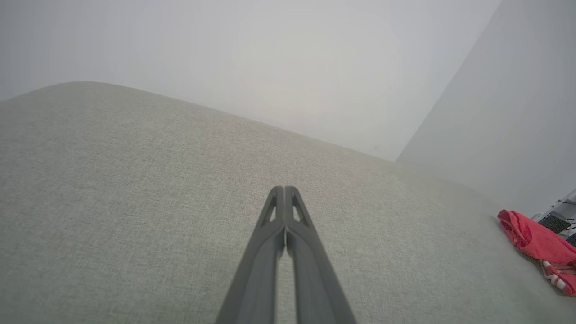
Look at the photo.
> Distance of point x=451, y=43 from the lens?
That's 0.613 meters.
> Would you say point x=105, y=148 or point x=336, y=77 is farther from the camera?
My answer is point x=336, y=77.
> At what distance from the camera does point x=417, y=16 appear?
The depth is 0.572 meters.
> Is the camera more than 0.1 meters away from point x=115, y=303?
Yes.
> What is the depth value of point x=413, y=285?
Around 0.230 meters.
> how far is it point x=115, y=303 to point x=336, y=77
It's about 0.664 meters.
